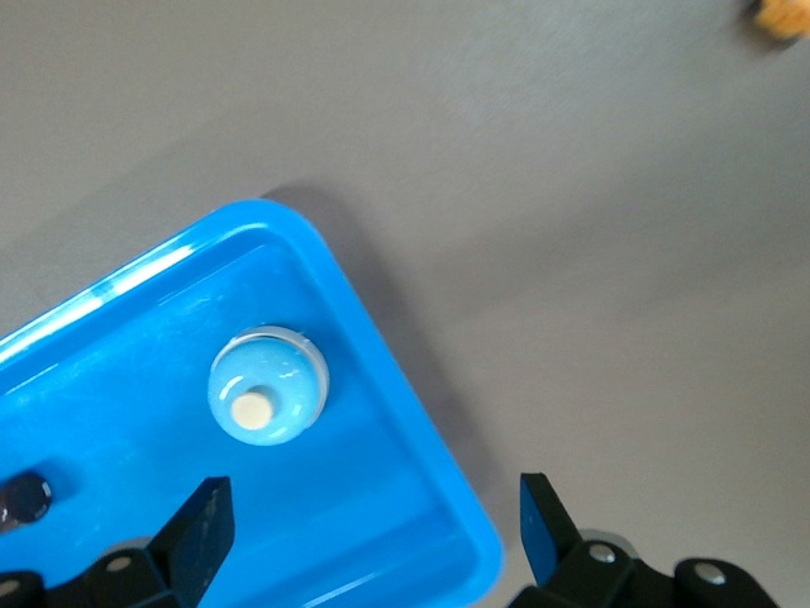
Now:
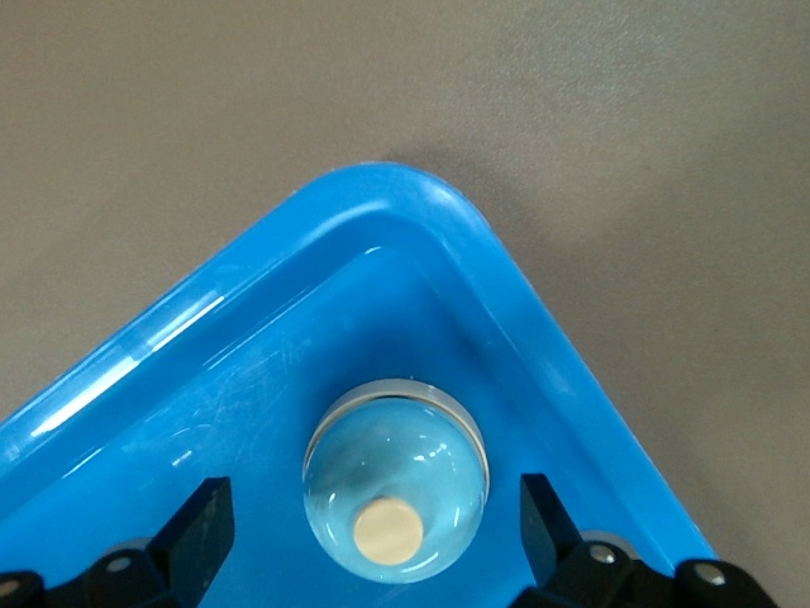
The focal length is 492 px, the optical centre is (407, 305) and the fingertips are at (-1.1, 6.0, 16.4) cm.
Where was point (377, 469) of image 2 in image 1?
[252, 378]
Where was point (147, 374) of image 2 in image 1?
[114, 308]
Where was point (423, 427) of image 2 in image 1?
[285, 357]
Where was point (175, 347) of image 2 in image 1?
[135, 292]
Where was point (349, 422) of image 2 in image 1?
[241, 349]
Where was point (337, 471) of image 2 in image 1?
[229, 377]
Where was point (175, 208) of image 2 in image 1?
[139, 201]
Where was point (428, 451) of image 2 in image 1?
[285, 371]
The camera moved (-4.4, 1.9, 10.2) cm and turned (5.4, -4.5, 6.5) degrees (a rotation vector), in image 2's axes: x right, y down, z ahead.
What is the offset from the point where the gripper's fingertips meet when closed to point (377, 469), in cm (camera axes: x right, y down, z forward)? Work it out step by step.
Match in image 1: (252, 378)
Lens distortion: small
Corrected for the turn = (252, 378) rotated by (-5.4, 4.5, -6.5) degrees = (303, 439)
Shift in x = 303 - 377 = -74 px
Pixels from centre = 303 - 407 = -104 px
Depth = (focal length * move right - pixels from centre * move ahead) / shift = (492 * (-4.4) - (-104) * 10.2) / (-74) = (-2164.8 - (-1060.8)) / (-74) = -1104 / (-74) = 14.9 cm
Right of the camera = (x - centre x) * depth / focal length = (377 - 407) * 14.9 / 492 = -0.9 cm
Down from the camera = (y - centre y) * depth / focal length = (469 - 305) * 14.9 / 492 = 5.0 cm
From the fingertips = (right, down, depth) - fingertips = (-0.9, 5.0, 14.9) - (-1.1, 6.0, 16.4) = (0.2, -1.0, -1.5) cm
Would closing now pinch that exact spot? maybe
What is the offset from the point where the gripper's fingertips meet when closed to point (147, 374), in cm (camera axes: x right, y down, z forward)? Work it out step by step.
Match in image 1: (114, 308)
Lens distortion: small, but the shift is too small to rely on once the turn is undone
Estimated depth: about 14.9 cm
Right of the camera = (x - centre x) * depth / focal length = (147 - 407) * 14.9 / 492 = -7.9 cm
Down from the camera = (y - centre y) * depth / focal length = (374 - 305) * 14.9 / 492 = 2.1 cm
From the fingertips = (right, down, depth) - fingertips = (-7.9, 2.1, 14.9) - (-1.1, 6.0, 16.4) = (-6.8, -3.9, -1.5) cm
Would closing now pinch that exact spot? no
